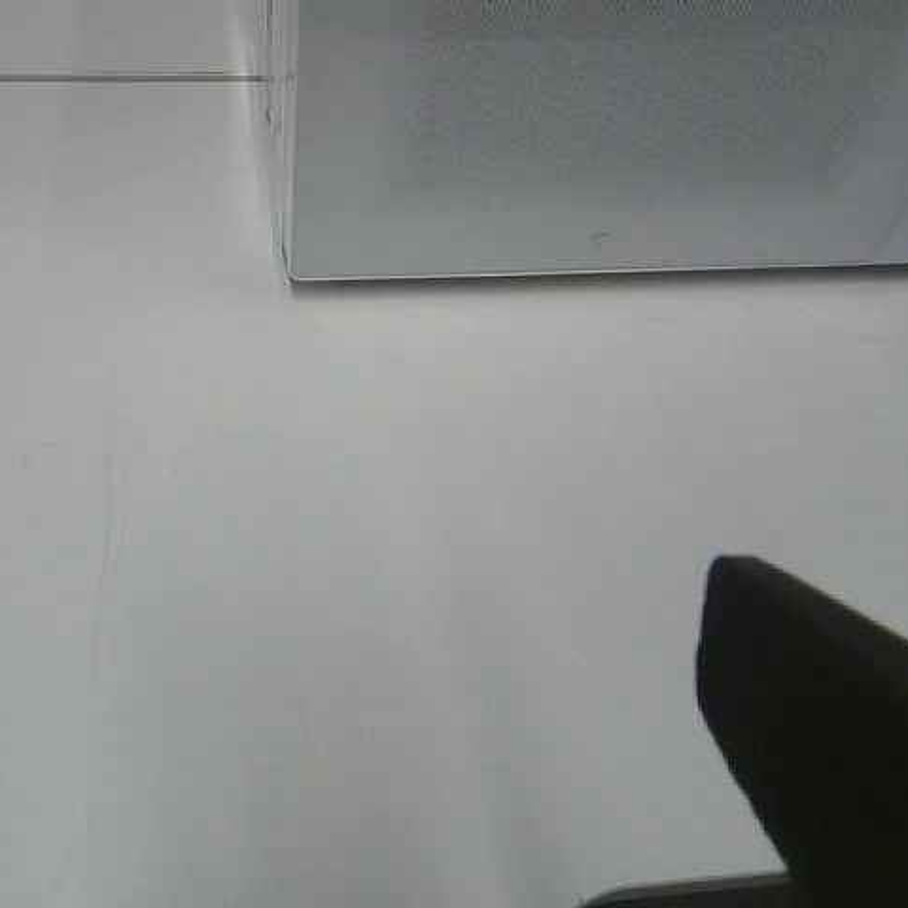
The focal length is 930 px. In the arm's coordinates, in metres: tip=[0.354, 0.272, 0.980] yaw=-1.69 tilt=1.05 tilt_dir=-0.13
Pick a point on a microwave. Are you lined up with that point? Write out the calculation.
Microwave: pixel (456, 137)
Spot straight below the gripper: below the picture
Offset right in the picture ≈ 0.073 m
Offset up in the picture ≈ 0.344 m
Picture right, in the arm's axes = (cos(yaw), sin(yaw)) = (cos(-1.69), sin(-1.69)) = (-0.119, -0.993)
Picture up, in the arm's axes = (-sin(yaw), cos(yaw)) = (0.993, -0.119)
Move = offset right × picture right + offset up × picture up = 0.073 × (-0.119, -0.993) + 0.344 × (0.993, -0.119) = (0.333, -0.113) m
Goal = tip + move = (0.354, 0.272) + (0.333, -0.113) = (0.687, 0.159) m
Length of the move = √(0.333² + (-0.113)²) = 0.352 m
Lined up (within 0.02 m)? 0.352 ≥ 0.02, so no
